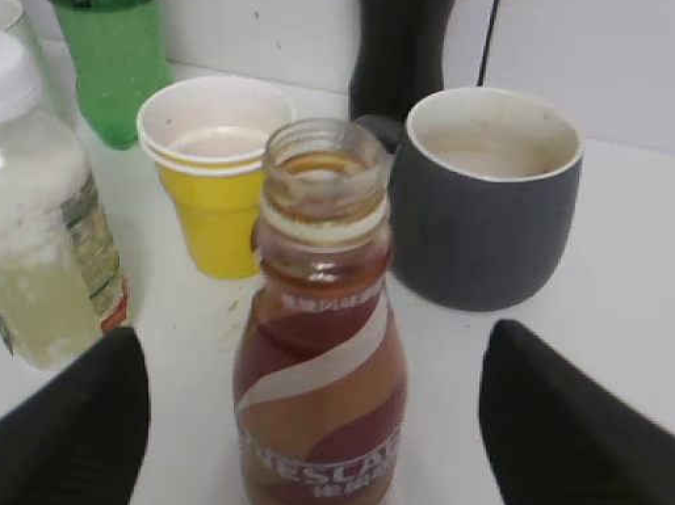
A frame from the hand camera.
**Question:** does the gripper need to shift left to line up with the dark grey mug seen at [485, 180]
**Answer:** no

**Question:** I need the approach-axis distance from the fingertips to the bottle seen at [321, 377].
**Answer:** 4.0 cm

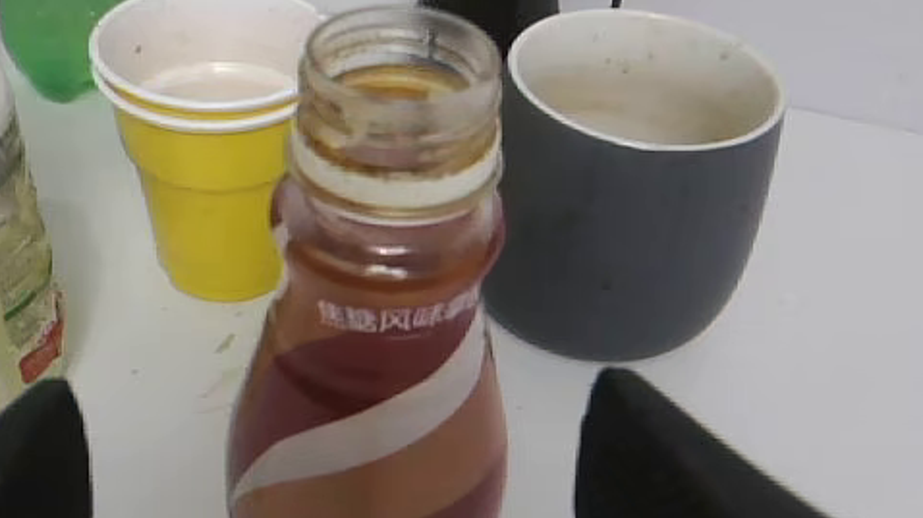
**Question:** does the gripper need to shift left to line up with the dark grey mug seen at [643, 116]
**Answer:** no

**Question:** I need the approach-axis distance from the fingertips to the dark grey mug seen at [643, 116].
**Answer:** 19.8 cm

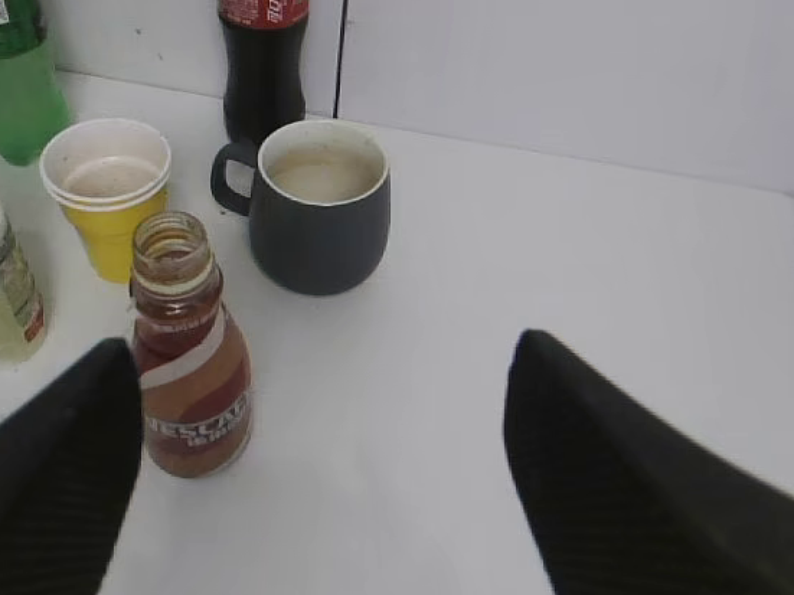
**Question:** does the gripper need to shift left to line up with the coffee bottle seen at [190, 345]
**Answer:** yes

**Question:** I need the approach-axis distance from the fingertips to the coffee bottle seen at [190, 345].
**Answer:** 14.6 cm

